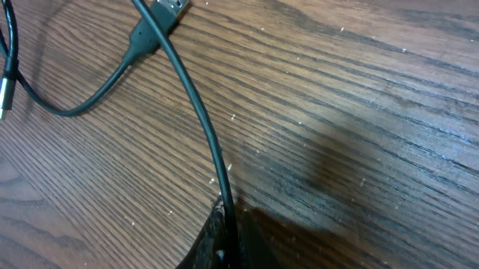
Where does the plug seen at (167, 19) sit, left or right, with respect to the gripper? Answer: Left.
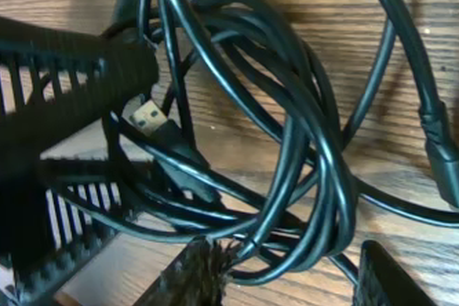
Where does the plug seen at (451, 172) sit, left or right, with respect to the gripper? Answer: Right.
